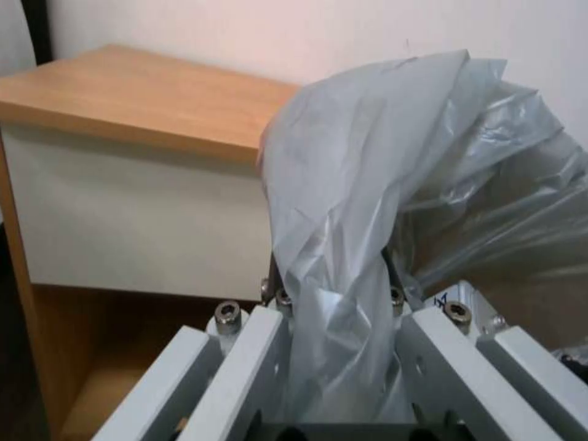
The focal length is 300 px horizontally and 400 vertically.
| point (x=34, y=154) depth value (centimeters) | 29 |
| point (x=560, y=59) depth value (centimeters) | 66 |
| point (x=84, y=93) depth value (centimeters) | 32 |
| point (x=181, y=140) depth value (centimeters) | 28 |
| point (x=106, y=112) depth value (centimeters) | 29 |
| point (x=418, y=17) depth value (centimeters) | 59 |
| point (x=34, y=179) depth (centimeters) | 30 |
